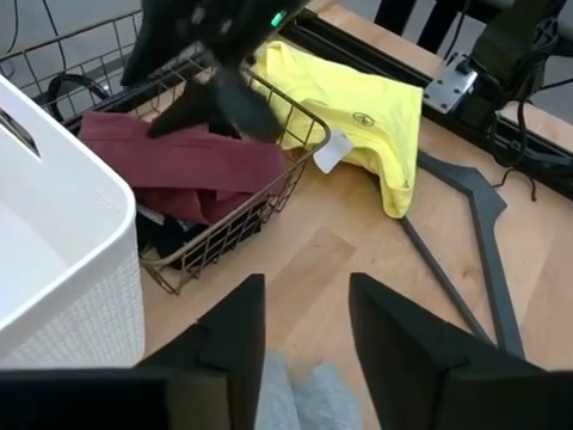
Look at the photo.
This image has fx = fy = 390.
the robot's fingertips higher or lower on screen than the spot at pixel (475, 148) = lower
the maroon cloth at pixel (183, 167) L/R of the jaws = left
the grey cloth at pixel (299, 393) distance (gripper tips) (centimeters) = 25
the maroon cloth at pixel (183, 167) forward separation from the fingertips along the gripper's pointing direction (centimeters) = 27
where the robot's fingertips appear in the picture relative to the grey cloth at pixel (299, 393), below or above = above
